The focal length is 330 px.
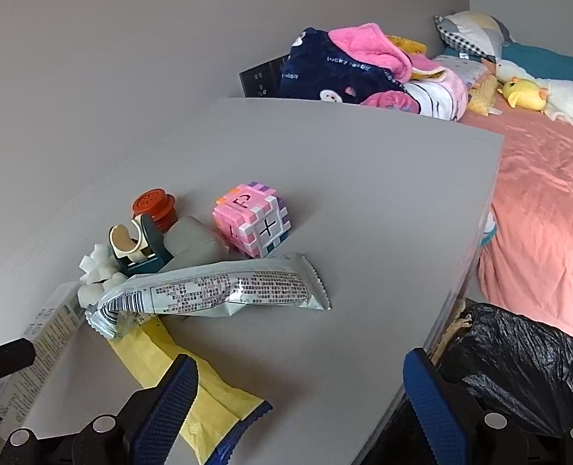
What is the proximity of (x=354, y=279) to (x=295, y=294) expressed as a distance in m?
0.046

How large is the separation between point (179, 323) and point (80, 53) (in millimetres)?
432

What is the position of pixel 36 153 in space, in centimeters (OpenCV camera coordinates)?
(-35.8, -12.6, 35.4)

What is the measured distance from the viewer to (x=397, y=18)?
102.6cm

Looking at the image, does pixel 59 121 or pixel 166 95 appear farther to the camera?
pixel 166 95

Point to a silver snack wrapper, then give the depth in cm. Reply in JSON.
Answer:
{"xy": [216, 293], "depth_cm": 16.9}

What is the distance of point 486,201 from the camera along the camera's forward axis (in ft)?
0.794

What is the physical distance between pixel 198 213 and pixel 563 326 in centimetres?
93.4

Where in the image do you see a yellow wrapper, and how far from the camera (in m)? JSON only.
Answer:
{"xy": [218, 411], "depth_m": 0.132}

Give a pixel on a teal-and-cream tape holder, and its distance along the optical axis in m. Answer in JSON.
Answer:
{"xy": [137, 245], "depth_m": 0.224}

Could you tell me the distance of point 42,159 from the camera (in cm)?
36.5

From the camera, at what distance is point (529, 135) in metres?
0.851

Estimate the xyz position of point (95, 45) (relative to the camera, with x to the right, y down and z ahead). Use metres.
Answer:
(-0.286, -0.291, 0.367)

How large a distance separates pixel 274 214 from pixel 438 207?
0.132 meters

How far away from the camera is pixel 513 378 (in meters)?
0.246

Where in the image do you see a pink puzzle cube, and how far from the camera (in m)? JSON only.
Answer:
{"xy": [253, 221], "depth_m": 0.219}

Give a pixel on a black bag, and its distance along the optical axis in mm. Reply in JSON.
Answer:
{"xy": [538, 393], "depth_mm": 229}

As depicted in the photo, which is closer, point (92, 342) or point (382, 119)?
point (92, 342)

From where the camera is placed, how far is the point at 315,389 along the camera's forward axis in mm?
156

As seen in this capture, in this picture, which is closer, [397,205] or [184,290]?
[184,290]

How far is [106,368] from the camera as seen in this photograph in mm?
188

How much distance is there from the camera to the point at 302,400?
153mm
